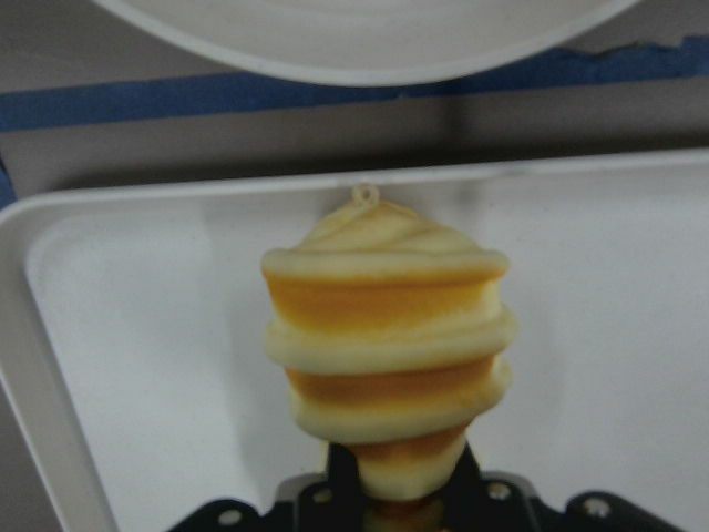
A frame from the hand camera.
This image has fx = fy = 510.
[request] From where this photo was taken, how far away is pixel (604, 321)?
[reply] Around 6.2 inches.
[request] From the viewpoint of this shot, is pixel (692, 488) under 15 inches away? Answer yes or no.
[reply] yes
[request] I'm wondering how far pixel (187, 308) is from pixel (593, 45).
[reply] roughly 5.3 inches
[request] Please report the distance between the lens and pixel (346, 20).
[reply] Depth: 4.6 inches.
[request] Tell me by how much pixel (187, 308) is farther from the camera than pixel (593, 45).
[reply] It's 1.2 inches farther away.
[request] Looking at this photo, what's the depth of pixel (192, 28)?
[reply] The depth is 4.1 inches.
